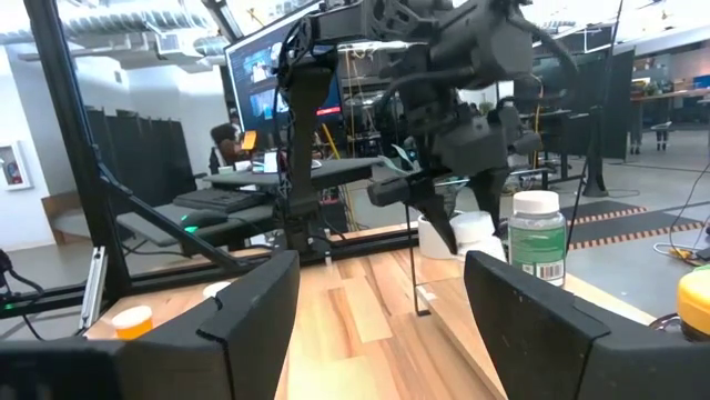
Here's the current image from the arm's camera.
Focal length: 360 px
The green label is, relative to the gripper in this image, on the right.
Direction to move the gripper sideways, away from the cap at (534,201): left.
